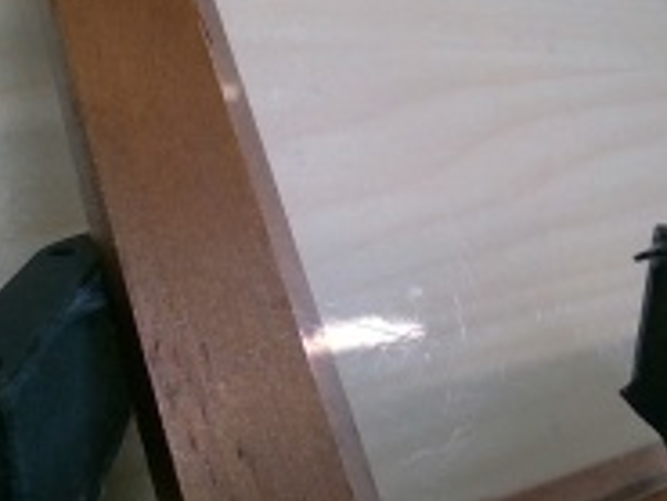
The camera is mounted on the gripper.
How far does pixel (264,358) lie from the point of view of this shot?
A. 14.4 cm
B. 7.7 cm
B. 7.7 cm
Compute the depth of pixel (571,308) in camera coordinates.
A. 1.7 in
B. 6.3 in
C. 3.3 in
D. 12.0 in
B. 6.3 in
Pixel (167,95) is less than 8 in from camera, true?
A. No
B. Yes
B. Yes
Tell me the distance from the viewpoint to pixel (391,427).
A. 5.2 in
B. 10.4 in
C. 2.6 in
A. 5.2 in
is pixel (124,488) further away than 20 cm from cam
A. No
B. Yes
A. No
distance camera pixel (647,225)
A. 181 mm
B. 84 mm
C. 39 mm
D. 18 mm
A. 181 mm
